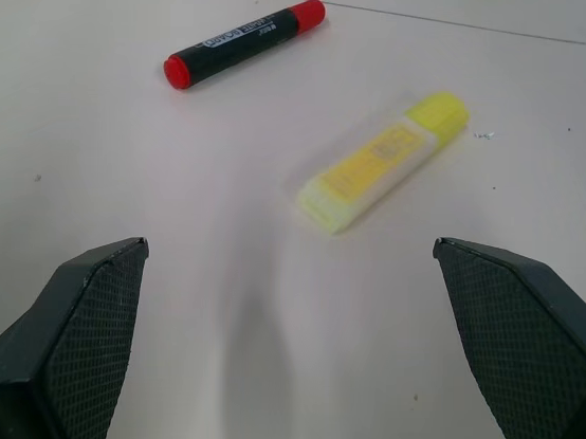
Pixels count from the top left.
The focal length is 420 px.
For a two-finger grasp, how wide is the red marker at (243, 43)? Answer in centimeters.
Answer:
2 centimeters
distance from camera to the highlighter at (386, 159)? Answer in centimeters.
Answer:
19 centimeters
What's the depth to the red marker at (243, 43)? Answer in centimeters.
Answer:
23 centimeters
